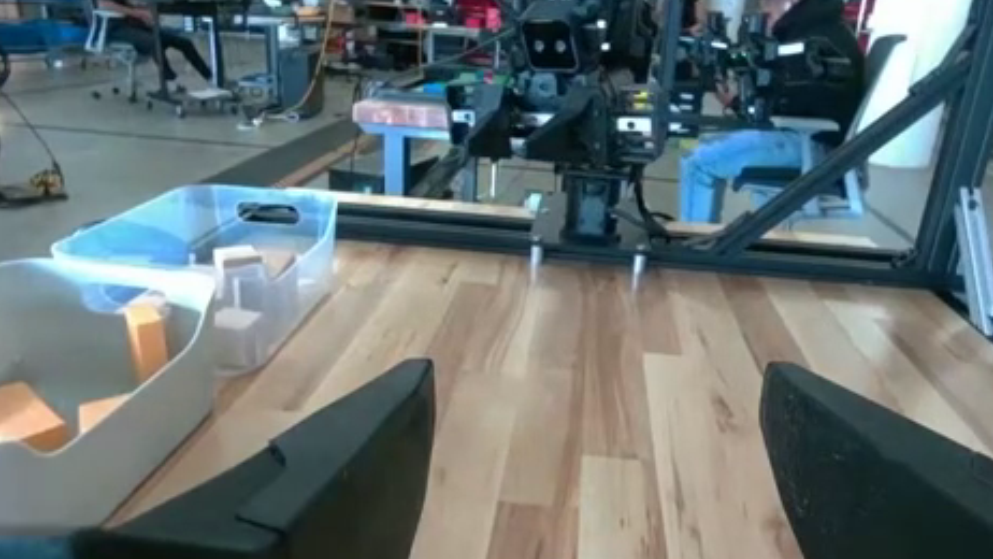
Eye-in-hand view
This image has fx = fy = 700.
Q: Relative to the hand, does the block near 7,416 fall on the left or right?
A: Hmm, left.
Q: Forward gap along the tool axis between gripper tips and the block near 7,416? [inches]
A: 8.4 in from the fingertips.
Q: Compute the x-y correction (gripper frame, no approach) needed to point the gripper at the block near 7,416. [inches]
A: Shift 11.5 in to the left and 5.3 in down.
